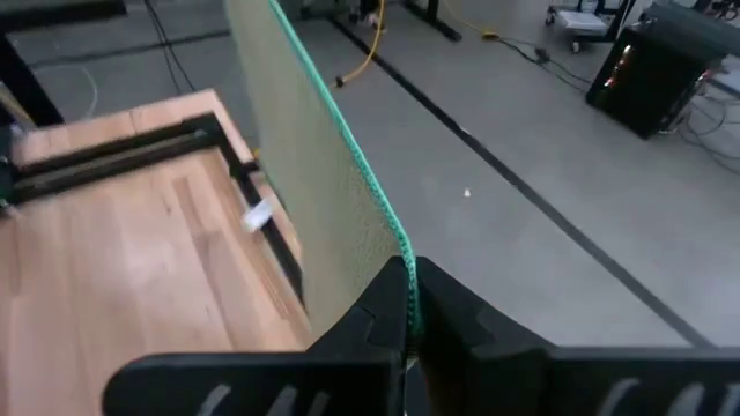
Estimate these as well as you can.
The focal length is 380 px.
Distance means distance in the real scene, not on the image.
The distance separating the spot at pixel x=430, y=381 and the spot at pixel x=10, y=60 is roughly 1.6 metres.
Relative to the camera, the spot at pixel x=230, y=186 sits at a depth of 0.6 metres.
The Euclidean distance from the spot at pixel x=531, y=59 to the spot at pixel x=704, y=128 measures 1.2 metres.
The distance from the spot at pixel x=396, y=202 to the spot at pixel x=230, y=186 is 1.2 metres.
